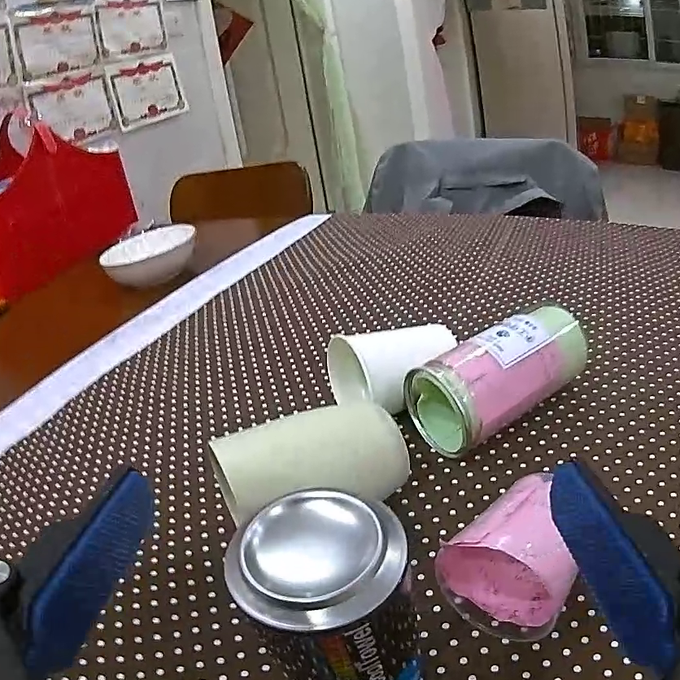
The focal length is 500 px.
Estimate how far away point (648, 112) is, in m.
3.79
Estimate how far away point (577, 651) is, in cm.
19.1
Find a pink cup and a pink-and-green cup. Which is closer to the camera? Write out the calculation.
Pink cup: at (511, 568), depth ≈ 20.3 cm
Pink-and-green cup: at (490, 377), depth ≈ 31.3 cm
Depths: 20.3 < 31.3
Closer to the camera: pink cup
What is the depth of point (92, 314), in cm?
68.3
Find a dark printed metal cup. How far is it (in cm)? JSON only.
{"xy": [333, 612], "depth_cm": 13.6}
